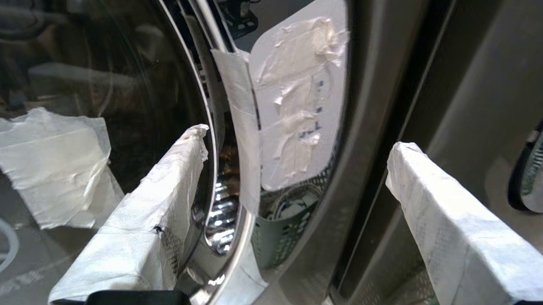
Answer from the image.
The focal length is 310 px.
closer one? point x=364, y=175 / point x=407, y=267
point x=364, y=175
Depth estimate for point x=384, y=159, please. Give it in cm.
25.8
Looking at this photo, what's the depth of point x=346, y=242, in cm?
35.0
